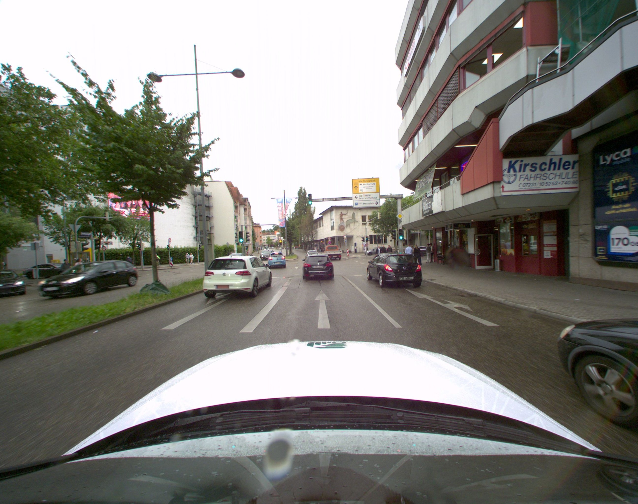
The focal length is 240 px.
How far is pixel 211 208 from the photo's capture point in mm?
69515

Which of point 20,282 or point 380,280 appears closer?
point 380,280

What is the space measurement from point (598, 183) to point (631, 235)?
6.01ft

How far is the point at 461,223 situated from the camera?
44.2 ft

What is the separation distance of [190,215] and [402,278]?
2588 inches

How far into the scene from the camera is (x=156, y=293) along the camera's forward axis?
26.3 ft

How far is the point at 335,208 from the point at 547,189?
141ft

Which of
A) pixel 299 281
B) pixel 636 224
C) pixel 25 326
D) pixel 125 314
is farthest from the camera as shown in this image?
pixel 299 281

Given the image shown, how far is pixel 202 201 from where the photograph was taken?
464 inches

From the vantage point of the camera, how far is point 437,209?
1290 cm

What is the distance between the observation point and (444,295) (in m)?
8.18

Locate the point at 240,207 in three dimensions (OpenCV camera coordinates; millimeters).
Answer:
(-26175, -13299, 75134)

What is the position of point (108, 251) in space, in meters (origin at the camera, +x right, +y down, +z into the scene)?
(-33.07, 0.18, 36.71)

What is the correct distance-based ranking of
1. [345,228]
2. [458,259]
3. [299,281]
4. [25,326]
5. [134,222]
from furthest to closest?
[345,228] → [134,222] → [458,259] → [299,281] → [25,326]

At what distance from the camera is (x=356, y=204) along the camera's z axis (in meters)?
18.4

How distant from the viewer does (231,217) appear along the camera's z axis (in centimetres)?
6923

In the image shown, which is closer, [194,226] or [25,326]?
[25,326]

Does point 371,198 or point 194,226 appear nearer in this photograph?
point 371,198

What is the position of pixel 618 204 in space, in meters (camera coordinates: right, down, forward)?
(8.69, -1.35, 7.03)

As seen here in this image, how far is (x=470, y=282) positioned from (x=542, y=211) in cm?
453

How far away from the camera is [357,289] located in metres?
9.43

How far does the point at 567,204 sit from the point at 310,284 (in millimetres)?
10439

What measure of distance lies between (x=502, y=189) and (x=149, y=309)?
11.8 m
